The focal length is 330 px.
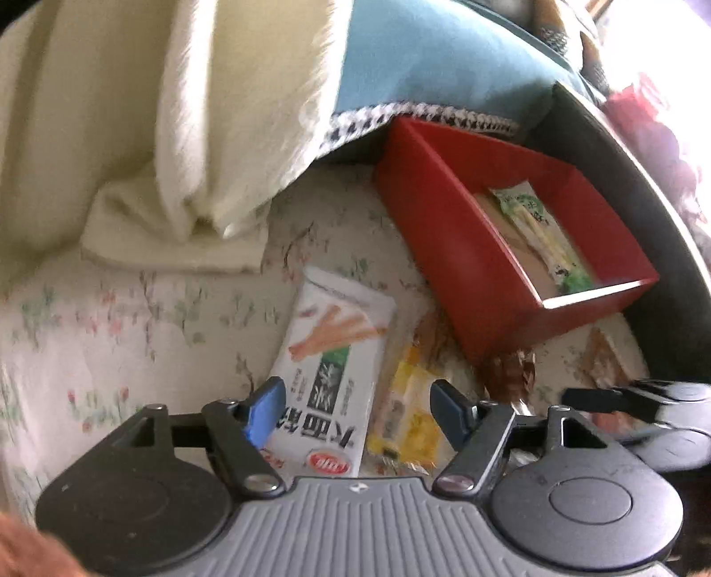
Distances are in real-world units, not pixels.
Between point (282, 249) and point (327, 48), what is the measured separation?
130 millimetres

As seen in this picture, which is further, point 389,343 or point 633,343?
point 633,343

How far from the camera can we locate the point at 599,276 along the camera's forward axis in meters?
0.33

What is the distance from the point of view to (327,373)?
7.15 inches

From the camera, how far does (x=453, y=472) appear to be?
63 mm

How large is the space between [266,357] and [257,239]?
77mm

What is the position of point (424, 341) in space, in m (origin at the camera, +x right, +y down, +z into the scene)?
(0.043, 0.024, 0.214)

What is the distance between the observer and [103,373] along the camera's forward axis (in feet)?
0.44

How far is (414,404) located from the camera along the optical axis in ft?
0.62

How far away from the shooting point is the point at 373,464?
165mm

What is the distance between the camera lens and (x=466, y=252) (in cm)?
18.6

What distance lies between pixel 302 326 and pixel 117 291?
11.6 centimetres

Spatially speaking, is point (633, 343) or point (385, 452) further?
point (633, 343)

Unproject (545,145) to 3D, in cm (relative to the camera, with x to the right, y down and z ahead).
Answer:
(25.9, -21.9, 36.3)

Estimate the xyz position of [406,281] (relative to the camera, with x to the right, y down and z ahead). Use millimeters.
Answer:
(34, -16, 234)

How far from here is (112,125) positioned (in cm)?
12.0

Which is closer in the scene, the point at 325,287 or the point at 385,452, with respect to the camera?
the point at 385,452

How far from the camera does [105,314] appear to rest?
148mm

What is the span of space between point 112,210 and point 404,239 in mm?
213

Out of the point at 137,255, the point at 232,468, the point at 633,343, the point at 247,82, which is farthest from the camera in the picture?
the point at 633,343

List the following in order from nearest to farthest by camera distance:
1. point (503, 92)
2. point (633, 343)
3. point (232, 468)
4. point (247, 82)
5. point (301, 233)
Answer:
point (232, 468)
point (247, 82)
point (301, 233)
point (503, 92)
point (633, 343)

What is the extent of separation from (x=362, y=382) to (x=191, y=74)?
182mm
